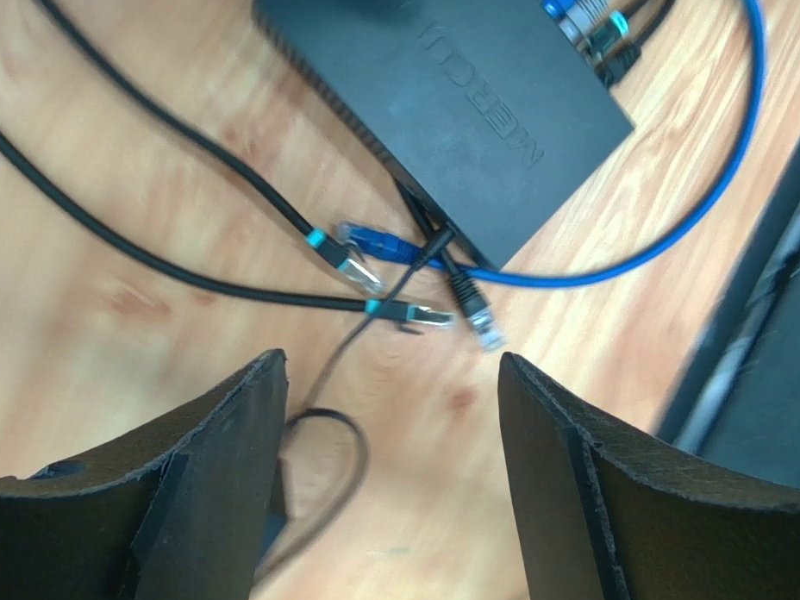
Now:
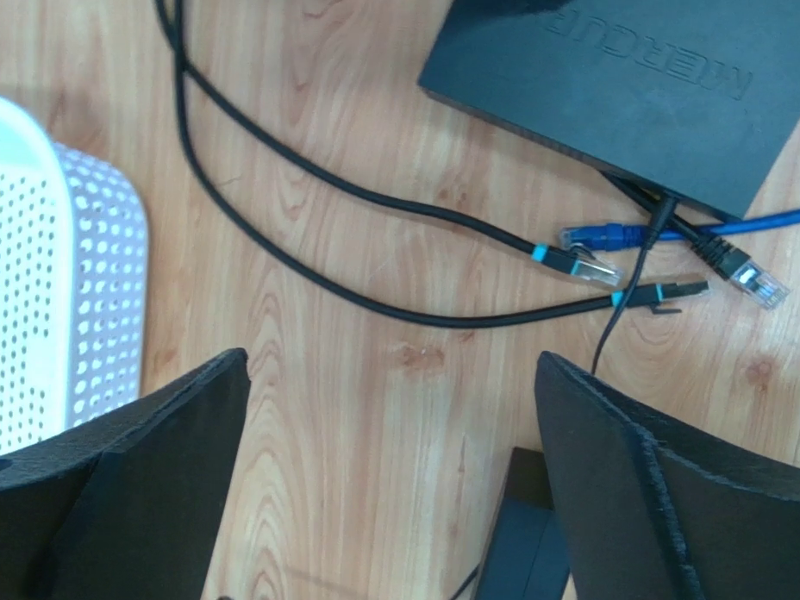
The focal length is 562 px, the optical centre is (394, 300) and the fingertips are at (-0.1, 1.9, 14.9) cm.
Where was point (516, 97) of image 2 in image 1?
[350, 71]
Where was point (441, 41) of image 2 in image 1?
out of view
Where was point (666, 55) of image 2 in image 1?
[490, 103]
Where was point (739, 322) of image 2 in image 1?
[458, 356]
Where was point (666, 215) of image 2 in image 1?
[440, 244]
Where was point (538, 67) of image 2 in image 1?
[381, 53]
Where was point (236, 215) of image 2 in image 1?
out of view
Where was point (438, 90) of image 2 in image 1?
[275, 18]
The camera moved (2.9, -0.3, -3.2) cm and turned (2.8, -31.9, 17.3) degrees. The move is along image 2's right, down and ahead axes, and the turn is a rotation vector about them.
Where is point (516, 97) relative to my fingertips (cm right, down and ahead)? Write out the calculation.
Same point in image 1: (350, 71)
Lens distortion: small
With the camera's turn undone = (350, 71) rotated by (-2.8, 31.9, -17.3) degrees = (606, 60)
Parallax in x = 606 - 516 = 90 px
Pixels from centre = 606 - 394 = 212 px
Depth = (focal length * move right - pixels from centre * move ahead) / parallax = (562 * 2.9 - 212 * (-3.2)) / 90 = (1629.8 - (-678.4)) / 90 = 2308.2 / 90 = 25.6 cm
Right of the camera = (x - centre x) * depth / focal length = (516 - 394) * 25.6 / 562 = 5.6 cm
Down from the camera = (y - centre y) * depth / focal length = (97 - 300) * 25.6 / 562 = -9.2 cm
Offset = (right, down, depth) - fingertips = (5.6, -9.2, 25.6) - (-0.1, 1.9, 14.9) = (5.7, -11.1, 10.7) cm
Would the fingertips close on that exact spot? no
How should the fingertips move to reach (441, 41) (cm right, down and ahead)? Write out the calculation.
Same point in image 1: out of view, so can't triangulate
Depth ≈ 26.5 cm
Right of the camera = (x - centre x) * depth / focal length = (441 - 394) * 26.5 / 562 = 2.2 cm
Down from the camera = (y - centre y) * depth / focal length = (41 - 300) * 26.5 / 562 = -12.2 cm
Offset = (right, down, depth) - fingertips = (2.2, -12.2, 26.5) - (-0.1, 1.9, 14.9) = (2.3, -14.1, 11.6) cm
Would the fingertips close on that exact spot? no
